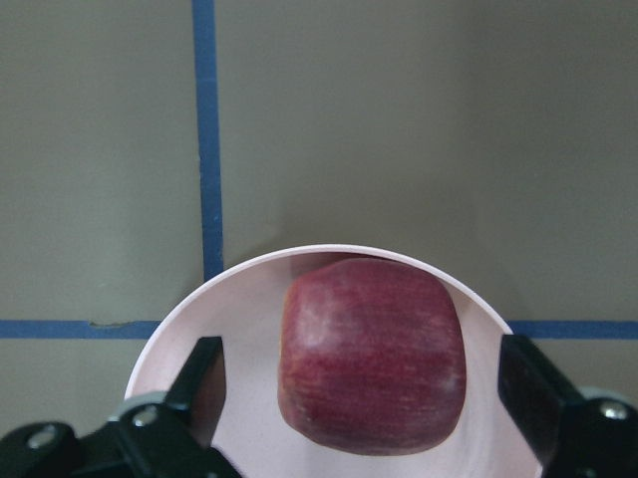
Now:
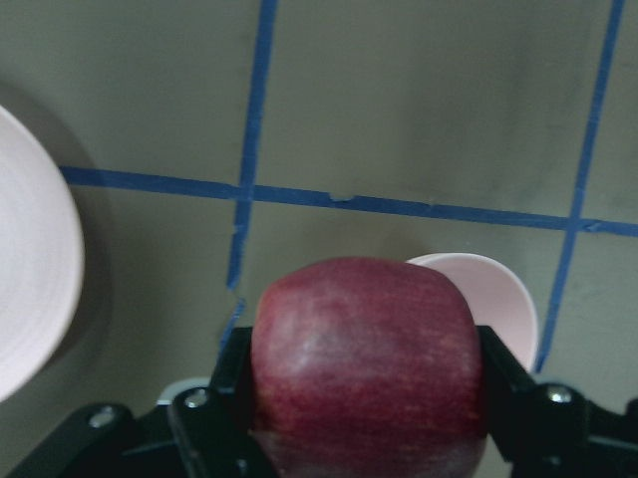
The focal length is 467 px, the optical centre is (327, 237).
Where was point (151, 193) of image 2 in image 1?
[581, 341]
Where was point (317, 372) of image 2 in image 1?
moved
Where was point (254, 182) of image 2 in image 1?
out of view
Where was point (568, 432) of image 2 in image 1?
on the gripper
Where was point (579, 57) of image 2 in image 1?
out of view
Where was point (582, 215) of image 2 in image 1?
out of view
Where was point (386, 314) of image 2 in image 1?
moved
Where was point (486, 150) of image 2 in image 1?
out of view
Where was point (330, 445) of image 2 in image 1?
moved
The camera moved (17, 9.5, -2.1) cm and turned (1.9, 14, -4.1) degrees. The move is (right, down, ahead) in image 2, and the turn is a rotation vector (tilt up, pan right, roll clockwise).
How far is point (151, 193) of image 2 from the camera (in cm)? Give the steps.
In image 1: (581, 341)
Lens distortion: small
Without the rotation = (581, 341) rotated by (-1.9, -14, 4.1) degrees = (442, 360)
Shift in x = 442 − 151 = 291 px
Pixels from centre = 442 − 327 = 115 px
Depth = (focal length × move right − pixels from centre × move ahead) / shift = (467 × 17 − 115 × (-2.1)) / 291 = (7939 − (-241.5)) / 291 = 8180.5 / 291 = 28.1 cm
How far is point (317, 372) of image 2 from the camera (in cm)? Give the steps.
In image 1: it moved, so can't triangulate
Estimated depth ≈ 12.0 cm
